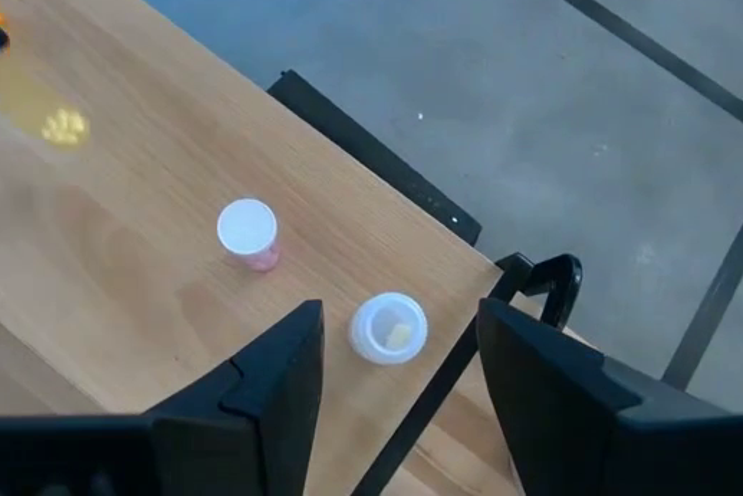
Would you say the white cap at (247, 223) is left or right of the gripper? Left
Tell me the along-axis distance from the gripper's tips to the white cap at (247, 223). 103 mm
